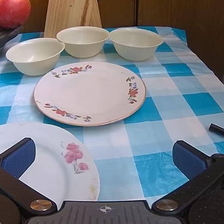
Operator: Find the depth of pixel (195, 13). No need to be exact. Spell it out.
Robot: five hundred seventy-three millimetres
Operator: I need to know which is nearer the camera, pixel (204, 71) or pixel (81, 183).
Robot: pixel (81, 183)
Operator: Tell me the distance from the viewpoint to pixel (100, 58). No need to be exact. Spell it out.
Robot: four hundred thirty-nine millimetres
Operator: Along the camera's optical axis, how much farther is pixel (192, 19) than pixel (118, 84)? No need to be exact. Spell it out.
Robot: two hundred thirty-five millimetres
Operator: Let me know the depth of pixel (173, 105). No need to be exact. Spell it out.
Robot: three hundred twenty-five millimetres
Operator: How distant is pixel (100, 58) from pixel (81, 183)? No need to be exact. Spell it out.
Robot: three hundred millimetres
